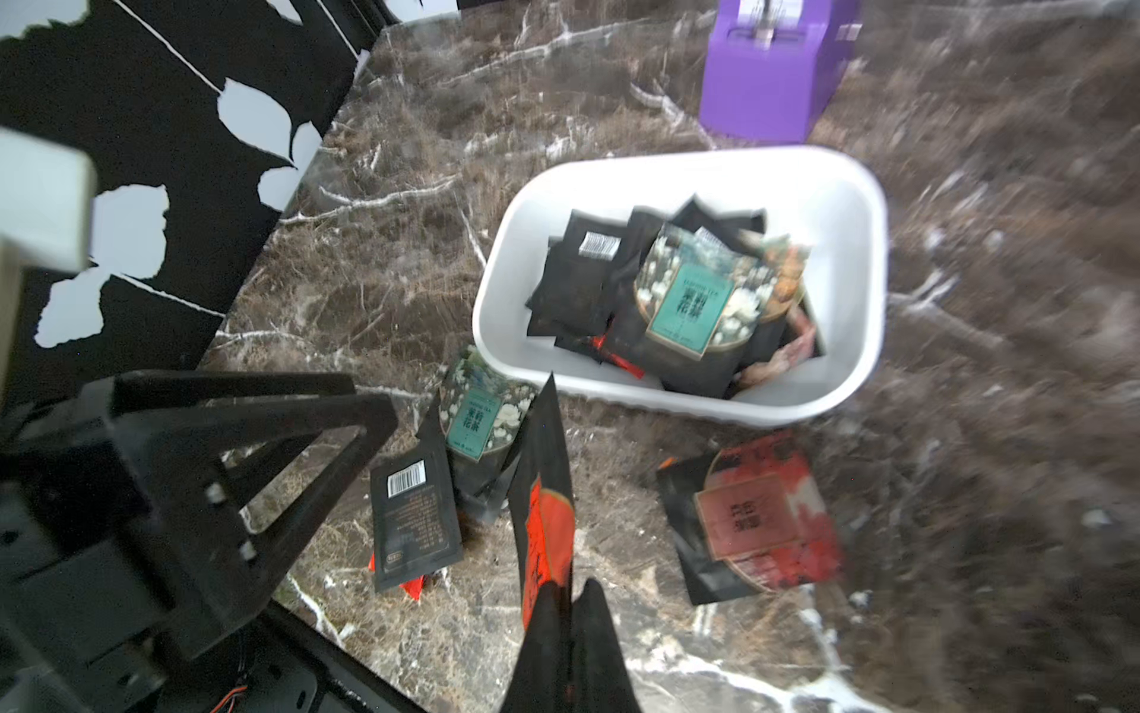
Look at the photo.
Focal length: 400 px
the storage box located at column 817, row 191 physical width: 6.6 inches
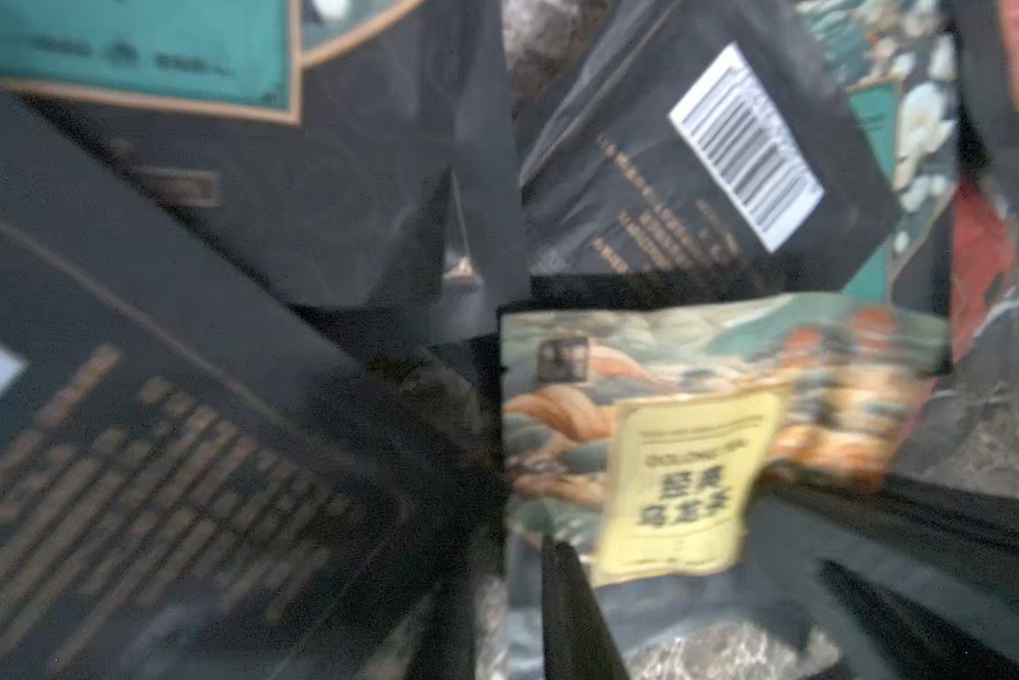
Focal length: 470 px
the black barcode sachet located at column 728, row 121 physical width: 0.7 inches
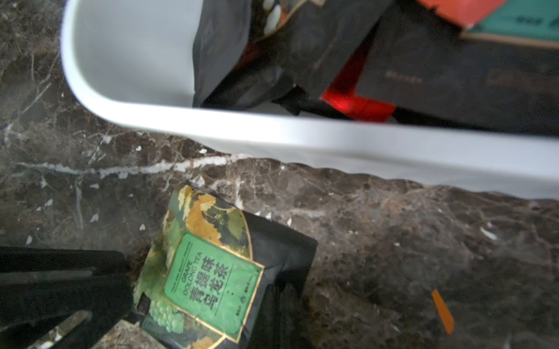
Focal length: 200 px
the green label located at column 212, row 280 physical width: 2.1 inches
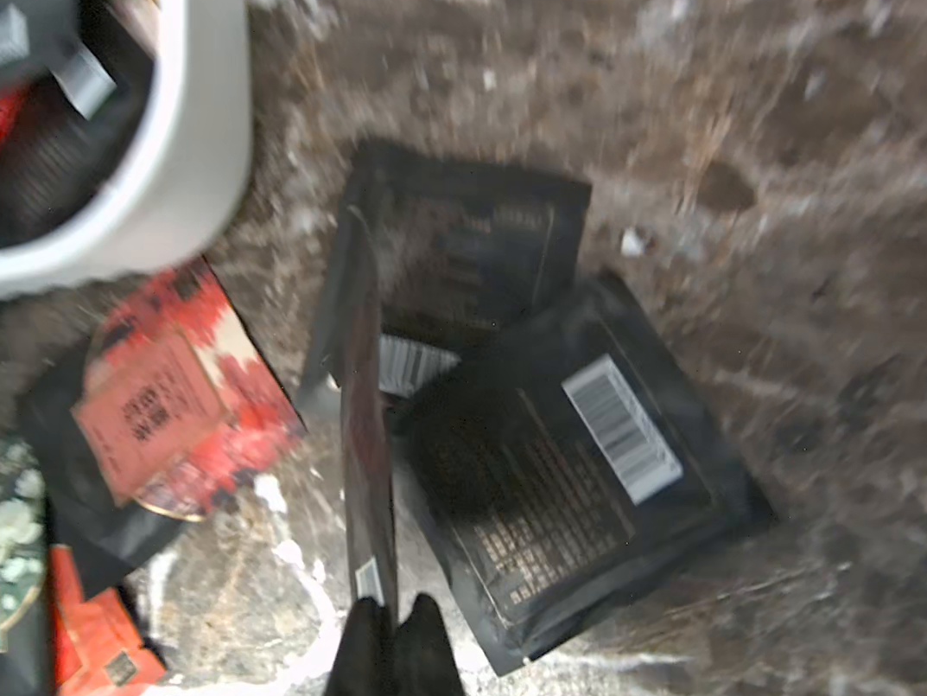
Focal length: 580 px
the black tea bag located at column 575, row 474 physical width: 3.5 inches
